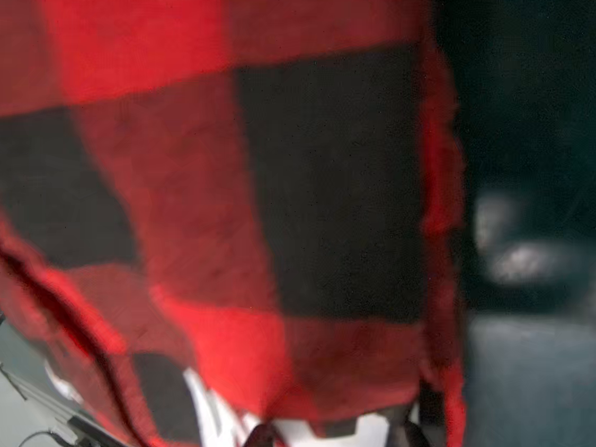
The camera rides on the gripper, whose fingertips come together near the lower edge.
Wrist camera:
How should I move, left or right, to get my gripper in line with the cloth at (x=156, y=120)?
Left.

